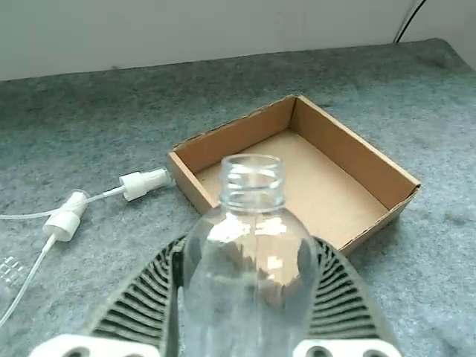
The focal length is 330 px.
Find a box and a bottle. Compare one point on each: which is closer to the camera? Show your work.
Box: at (346, 190), depth ~ 32.6 cm
Bottle: at (250, 291), depth ~ 10.0 cm
Depths: 10.0 < 32.6
Closer: bottle
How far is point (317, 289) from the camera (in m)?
0.10
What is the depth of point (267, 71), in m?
0.46
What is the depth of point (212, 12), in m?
0.43
